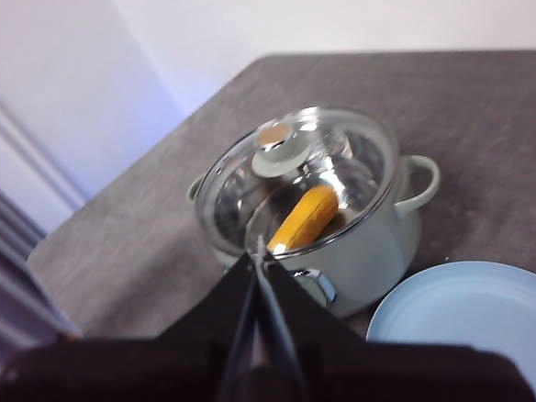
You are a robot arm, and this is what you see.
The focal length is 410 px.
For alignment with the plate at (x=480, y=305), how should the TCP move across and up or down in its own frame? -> Right by 22.2 cm, down by 19.4 cm
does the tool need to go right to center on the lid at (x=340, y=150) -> Yes
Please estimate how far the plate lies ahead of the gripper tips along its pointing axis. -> 22.5 cm
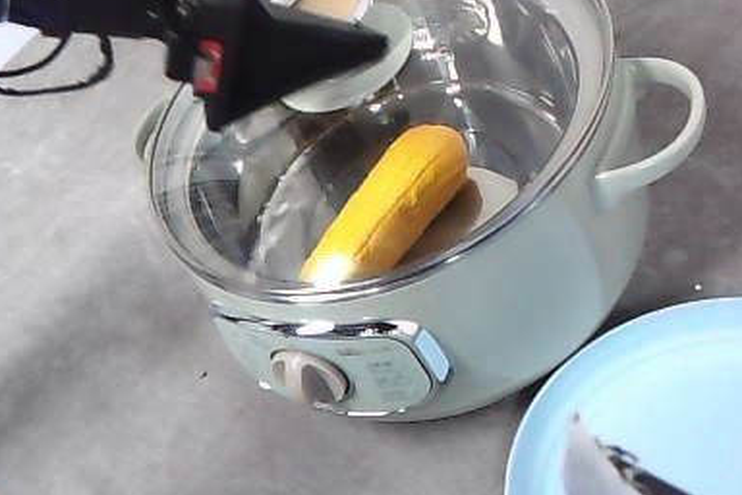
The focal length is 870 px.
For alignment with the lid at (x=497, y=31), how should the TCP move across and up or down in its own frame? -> Right by 12.4 cm, up by 3.2 cm
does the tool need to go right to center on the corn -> Yes
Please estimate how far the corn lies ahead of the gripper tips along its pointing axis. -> 33.8 cm
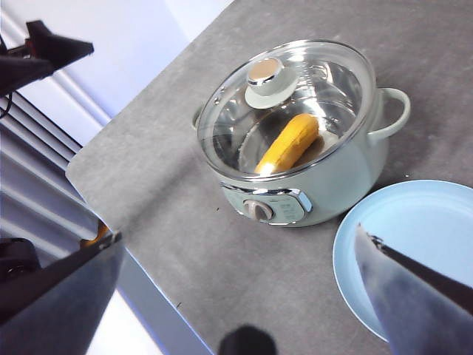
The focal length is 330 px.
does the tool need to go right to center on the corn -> Yes
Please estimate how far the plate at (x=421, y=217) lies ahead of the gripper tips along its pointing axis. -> 24.8 cm
